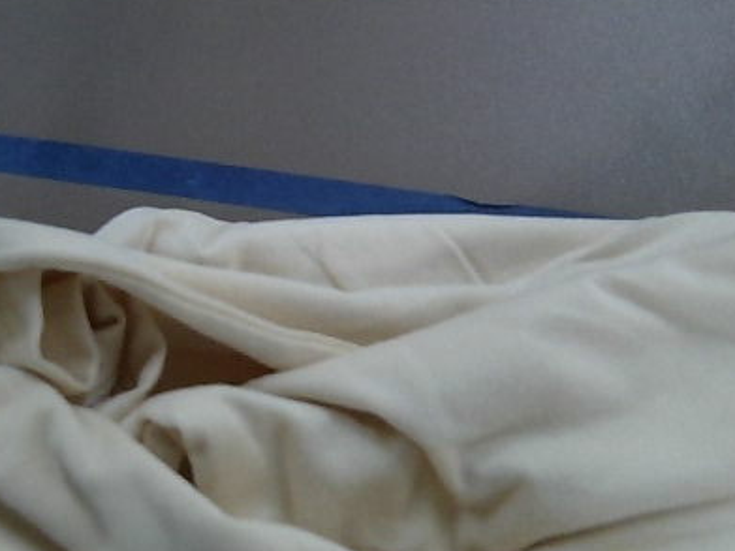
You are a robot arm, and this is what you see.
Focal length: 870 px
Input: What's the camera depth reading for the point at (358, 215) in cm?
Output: about 21.5 cm
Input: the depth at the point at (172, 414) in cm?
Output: about 16.7 cm
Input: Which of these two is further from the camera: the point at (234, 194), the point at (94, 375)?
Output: the point at (234, 194)
